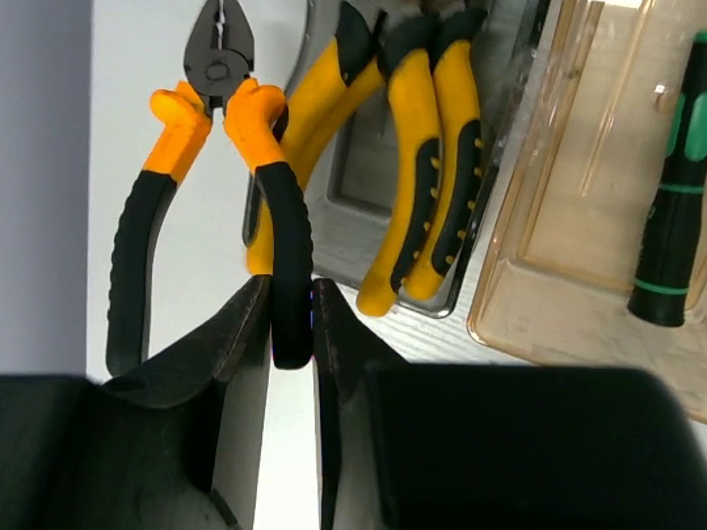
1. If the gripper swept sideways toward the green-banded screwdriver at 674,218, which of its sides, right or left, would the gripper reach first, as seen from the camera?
left
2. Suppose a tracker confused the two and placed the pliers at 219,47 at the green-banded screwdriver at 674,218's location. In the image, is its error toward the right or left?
right
